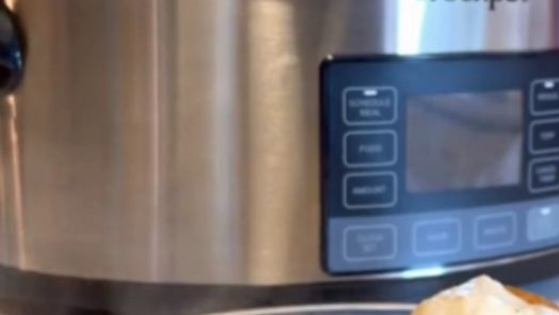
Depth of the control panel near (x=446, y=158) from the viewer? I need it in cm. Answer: 86.5 cm
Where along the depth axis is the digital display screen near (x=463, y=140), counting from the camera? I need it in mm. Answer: 870 mm
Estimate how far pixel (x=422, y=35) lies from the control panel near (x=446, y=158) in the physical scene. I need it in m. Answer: 0.057 m
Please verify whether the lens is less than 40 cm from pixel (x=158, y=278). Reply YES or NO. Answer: NO
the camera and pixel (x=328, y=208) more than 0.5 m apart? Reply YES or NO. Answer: YES
